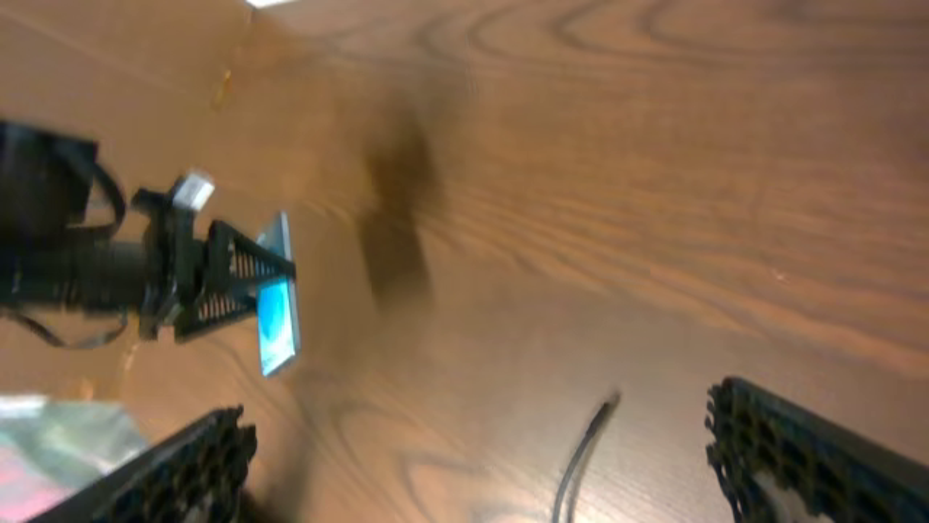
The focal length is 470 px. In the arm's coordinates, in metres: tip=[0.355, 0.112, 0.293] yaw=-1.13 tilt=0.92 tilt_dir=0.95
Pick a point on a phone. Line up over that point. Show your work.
Phone: at (279, 324)
Spot straight below the gripper: (688, 429)
Offset right in the picture ≈ -0.300 m
Offset up in the picture ≈ 0.085 m
Picture right, in the arm's axes = (cos(yaw), sin(yaw)) = (cos(-1.13), sin(-1.13)) = (0.427, -0.904)
Picture up, in the arm's axes = (-sin(yaw), cos(yaw)) = (0.904, 0.427)
Move = offset right × picture right + offset up × picture up = -0.300 × (0.427, -0.904) + 0.085 × (0.904, 0.427) = (-0.051, 0.307) m
Goal = tip + move = (0.355, 0.112) + (-0.051, 0.307) = (0.304, 0.419) m
Length of the move = √((-0.051)² + 0.307²) = 0.311 m
Lined up already (within 0.02 m)? 0.311 ≥ 0.02, so no
